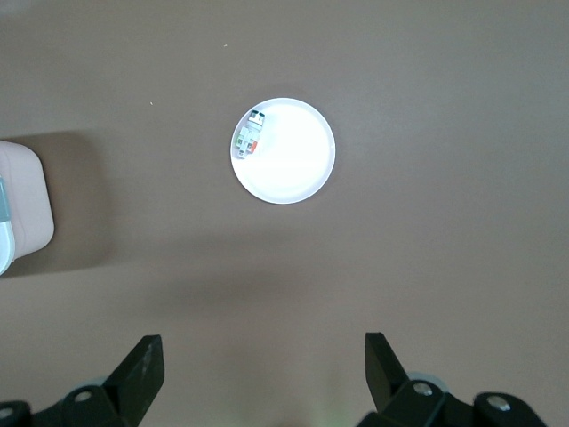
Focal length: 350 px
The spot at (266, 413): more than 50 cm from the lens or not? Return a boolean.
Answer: true
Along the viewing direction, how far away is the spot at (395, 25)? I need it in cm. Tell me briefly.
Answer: I'd estimate 59.2 cm.
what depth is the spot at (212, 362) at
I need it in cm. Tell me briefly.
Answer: Depth: 67.2 cm.
